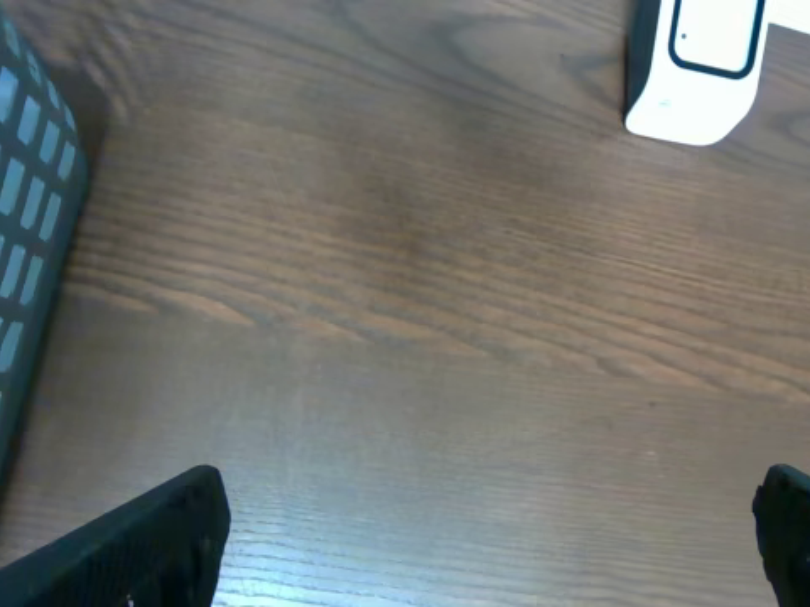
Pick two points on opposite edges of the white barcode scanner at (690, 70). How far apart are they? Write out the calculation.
Real size ≈ 9.7 cm
Opposite edges: (629, 67), (759, 74)
Size in pixels = √((759 - 629)² + (74 - 67)²) = 130 px
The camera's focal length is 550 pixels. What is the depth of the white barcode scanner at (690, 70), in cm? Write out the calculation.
Depth = focal length × real size / size in pixels = 550 × 9.7 / 130 = 41.0 cm
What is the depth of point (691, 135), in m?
0.454
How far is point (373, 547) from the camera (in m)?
0.353
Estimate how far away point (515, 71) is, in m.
0.443
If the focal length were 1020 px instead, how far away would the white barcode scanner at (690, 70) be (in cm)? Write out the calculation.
Depth = focal length × real size / size in pixels = 1020 × 9.7 / 130 = 76.1 cm
